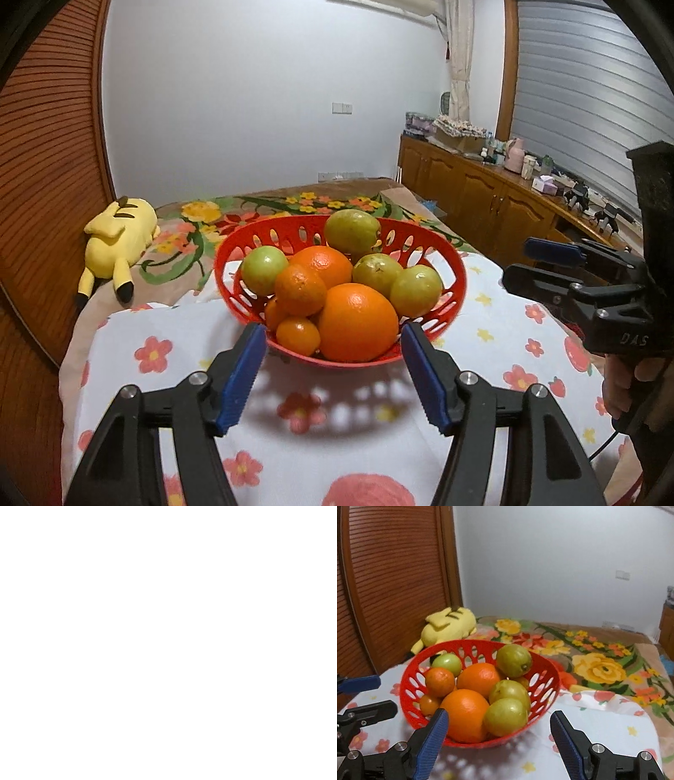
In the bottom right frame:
(1) Tell me how far into the scene pixel (606, 613) sits, measured from the camera.
Solution: 1770 mm
(2) Report the depth value at the green fruit at (513, 660).
Solution: 277 mm
(3) Who's closer to the camera, the big orange at (465, 714) or the floral blanket at (600, 658)?
Solution: The big orange
